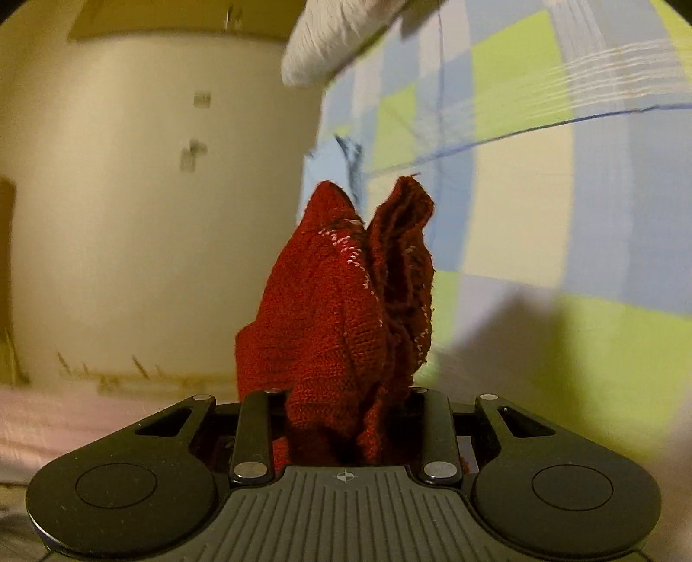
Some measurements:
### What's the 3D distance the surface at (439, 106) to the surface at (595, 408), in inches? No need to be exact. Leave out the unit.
17

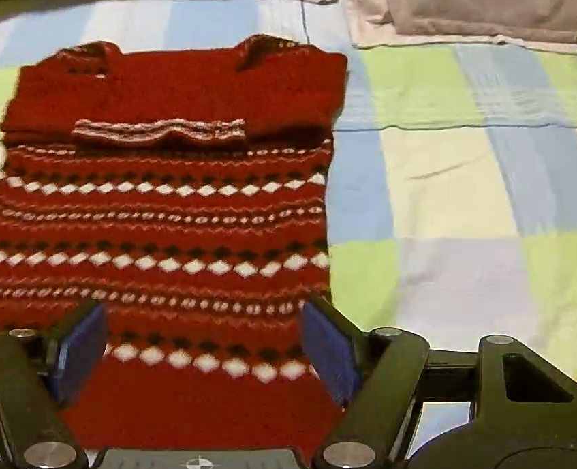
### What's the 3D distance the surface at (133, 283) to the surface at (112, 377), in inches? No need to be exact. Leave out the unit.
4

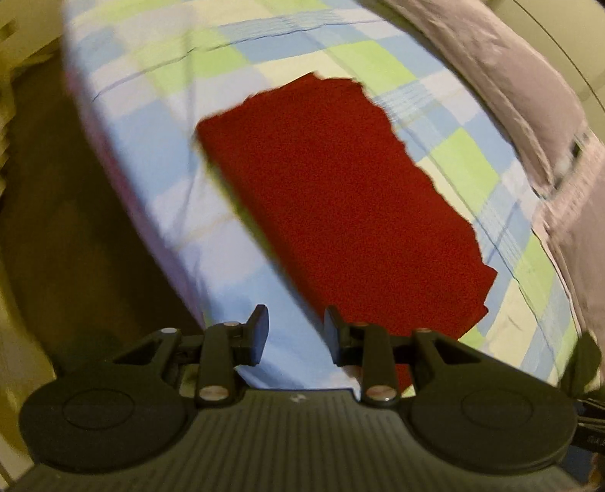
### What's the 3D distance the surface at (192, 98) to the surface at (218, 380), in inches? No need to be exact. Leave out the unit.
15

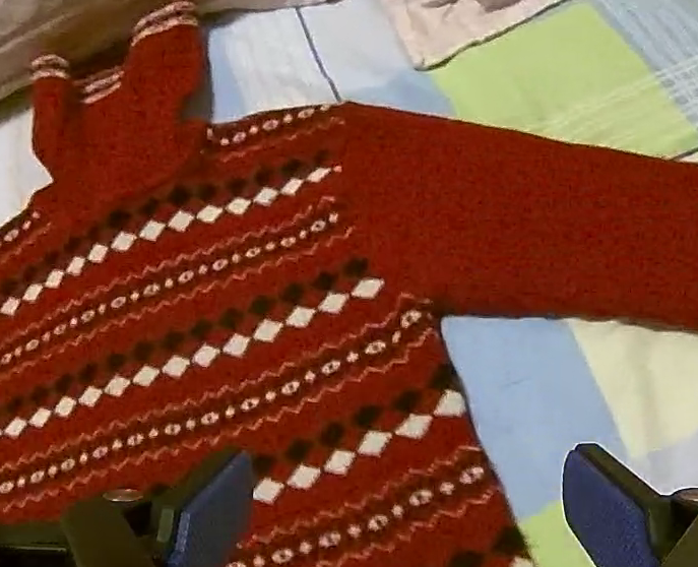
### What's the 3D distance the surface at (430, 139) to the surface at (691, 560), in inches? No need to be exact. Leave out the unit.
18

